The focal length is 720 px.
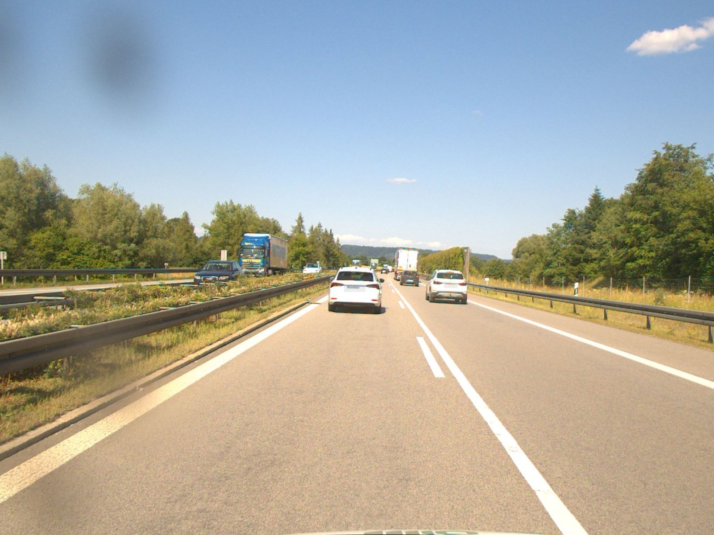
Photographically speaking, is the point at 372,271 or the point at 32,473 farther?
the point at 372,271

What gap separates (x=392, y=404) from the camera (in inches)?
313

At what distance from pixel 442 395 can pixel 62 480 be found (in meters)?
4.60

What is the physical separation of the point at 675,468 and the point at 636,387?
166 inches

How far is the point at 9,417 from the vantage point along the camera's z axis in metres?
6.44

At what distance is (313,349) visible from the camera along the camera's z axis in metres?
13.2

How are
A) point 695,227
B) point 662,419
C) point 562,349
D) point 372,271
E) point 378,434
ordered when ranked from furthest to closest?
point 695,227, point 372,271, point 562,349, point 662,419, point 378,434

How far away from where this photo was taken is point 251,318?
17.9 meters

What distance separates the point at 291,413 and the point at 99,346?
9.72 feet

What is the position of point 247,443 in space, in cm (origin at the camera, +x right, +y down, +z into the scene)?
(-94, 144, 622)

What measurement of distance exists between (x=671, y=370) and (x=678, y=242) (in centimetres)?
7106

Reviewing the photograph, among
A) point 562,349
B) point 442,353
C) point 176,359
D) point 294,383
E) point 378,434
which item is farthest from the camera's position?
point 562,349

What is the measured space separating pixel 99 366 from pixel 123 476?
450 centimetres

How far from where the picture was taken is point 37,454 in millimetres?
5734

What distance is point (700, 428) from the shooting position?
7.02 m

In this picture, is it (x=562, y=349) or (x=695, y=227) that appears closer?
(x=562, y=349)

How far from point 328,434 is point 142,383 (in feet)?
10.7

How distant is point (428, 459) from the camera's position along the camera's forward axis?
5654 millimetres

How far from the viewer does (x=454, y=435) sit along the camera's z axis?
255 inches

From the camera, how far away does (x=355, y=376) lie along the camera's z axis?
32.7 ft

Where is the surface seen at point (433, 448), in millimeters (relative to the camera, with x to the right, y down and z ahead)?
(654, 1466, 6108)

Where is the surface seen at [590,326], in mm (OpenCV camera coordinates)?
(6875, 1658, 21042)

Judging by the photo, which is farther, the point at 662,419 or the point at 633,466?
the point at 662,419
